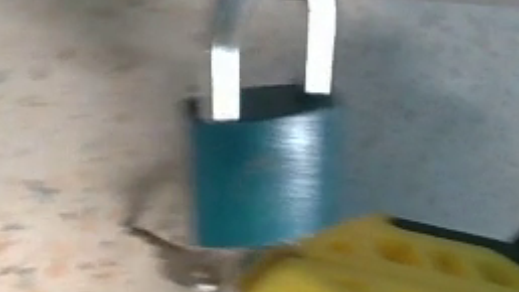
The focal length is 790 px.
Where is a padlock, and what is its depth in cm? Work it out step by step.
Pixel: (266, 139)
Opposite edges: (185, 104), (332, 97)
Size in pixels = √((332 − 185)² + (104 − 97)²) = 147 px
Real size ≈ 2.4 cm
Depth = focal length × real size ÷ size in pixels = 790 × 2.4 ÷ 147 = 12.9 cm
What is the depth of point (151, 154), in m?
0.17
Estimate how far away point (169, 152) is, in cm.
17.8
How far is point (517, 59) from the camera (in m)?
0.33
